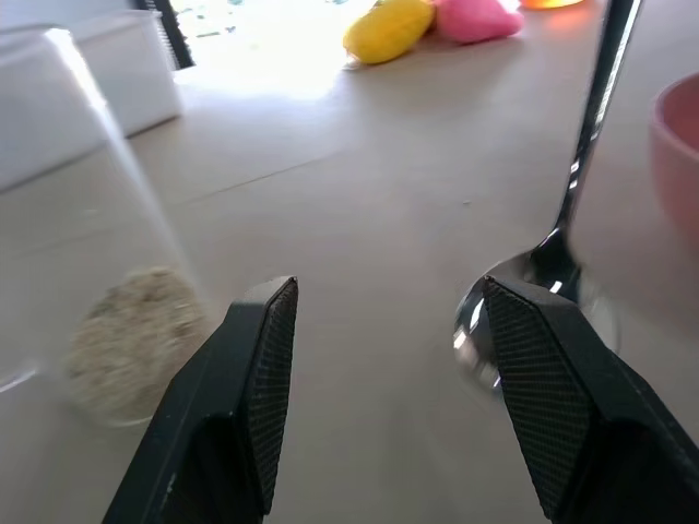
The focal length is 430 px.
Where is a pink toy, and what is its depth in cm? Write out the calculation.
Location: (464, 21)
Edges: (436, 21), (521, 21)
Span in the image = 521 - 436 = 85 px
Real span ~ 8.8 cm
Distance = focal length * real span / span in the image = 430 * 8.8 / 85 = 44.5 cm
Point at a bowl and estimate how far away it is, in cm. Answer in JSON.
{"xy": [673, 146], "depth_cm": 13.8}
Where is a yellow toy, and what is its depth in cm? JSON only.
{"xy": [389, 30], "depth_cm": 43.3}
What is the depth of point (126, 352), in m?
0.150
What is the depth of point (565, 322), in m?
0.072
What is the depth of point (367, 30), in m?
0.433
